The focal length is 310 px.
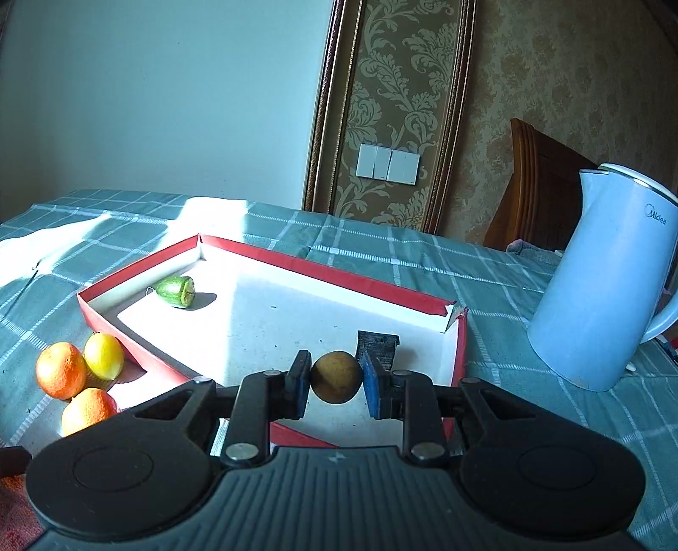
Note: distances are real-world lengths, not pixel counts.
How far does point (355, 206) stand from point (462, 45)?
0.59 meters

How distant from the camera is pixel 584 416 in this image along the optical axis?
215mm

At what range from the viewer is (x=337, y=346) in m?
0.27

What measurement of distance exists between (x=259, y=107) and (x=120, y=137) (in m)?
0.44

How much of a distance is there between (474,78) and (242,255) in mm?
907

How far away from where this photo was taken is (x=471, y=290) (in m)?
0.42

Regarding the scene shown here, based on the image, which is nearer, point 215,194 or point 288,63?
point 288,63

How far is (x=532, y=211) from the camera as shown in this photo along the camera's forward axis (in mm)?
863

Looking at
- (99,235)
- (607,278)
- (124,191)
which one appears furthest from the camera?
(124,191)

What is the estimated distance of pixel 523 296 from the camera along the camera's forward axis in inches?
16.90

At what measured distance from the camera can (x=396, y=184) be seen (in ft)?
2.78

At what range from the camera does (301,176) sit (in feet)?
2.69

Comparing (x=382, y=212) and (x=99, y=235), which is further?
(x=382, y=212)

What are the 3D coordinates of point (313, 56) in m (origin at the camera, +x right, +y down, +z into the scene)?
(-0.057, -0.585, 0.672)

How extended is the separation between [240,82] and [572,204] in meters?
1.18

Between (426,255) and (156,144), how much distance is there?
78.1cm

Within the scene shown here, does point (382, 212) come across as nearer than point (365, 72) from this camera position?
No

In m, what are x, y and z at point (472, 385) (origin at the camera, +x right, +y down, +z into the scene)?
(0.039, 0.030, 0.082)

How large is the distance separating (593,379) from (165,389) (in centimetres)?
40.8

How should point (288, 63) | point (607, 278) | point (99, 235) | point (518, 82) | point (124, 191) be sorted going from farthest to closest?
point (518, 82)
point (288, 63)
point (124, 191)
point (99, 235)
point (607, 278)

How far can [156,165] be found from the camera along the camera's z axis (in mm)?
767

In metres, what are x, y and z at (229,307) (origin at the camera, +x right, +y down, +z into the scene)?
(-0.104, 0.026, 0.298)

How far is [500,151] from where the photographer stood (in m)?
0.90
